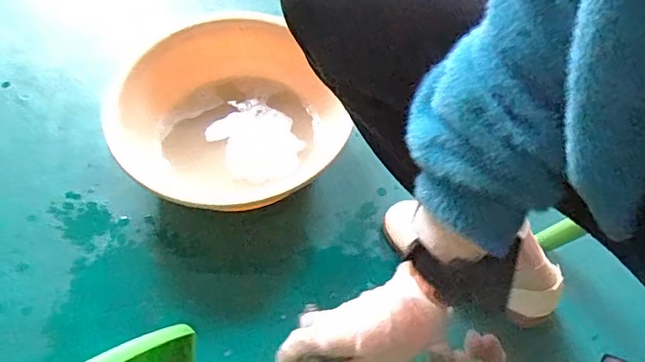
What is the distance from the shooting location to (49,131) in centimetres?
85.3

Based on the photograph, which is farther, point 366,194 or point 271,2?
point 271,2

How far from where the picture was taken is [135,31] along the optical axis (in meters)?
1.050

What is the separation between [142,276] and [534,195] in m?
0.553

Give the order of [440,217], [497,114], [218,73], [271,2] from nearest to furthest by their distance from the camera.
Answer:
[497,114] < [440,217] < [218,73] < [271,2]

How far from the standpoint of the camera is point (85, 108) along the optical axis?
0.903 metres

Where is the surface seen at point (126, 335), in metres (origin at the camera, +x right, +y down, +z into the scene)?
(-0.252, 0.199, 0.696)

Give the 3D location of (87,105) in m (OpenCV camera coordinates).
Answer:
(-0.398, -0.128, 0.908)

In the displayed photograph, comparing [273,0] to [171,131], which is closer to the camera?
[171,131]

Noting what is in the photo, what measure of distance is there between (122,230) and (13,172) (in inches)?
7.68

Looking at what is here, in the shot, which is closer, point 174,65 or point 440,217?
point 440,217

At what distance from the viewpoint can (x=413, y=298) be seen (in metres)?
0.412

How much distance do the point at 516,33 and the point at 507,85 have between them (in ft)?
0.107

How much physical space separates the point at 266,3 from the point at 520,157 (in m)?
0.840

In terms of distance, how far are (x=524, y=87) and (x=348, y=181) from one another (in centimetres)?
50.1

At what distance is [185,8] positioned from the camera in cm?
106.1

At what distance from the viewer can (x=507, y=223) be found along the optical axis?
14.74 inches

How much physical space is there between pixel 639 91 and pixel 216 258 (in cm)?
61.6

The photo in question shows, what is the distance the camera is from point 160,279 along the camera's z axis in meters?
0.739

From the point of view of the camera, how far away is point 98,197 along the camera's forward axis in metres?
0.795

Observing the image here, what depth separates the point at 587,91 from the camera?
259 millimetres

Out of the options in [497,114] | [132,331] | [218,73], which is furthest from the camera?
[218,73]

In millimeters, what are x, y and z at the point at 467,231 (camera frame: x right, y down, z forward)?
(103, 36, 382)
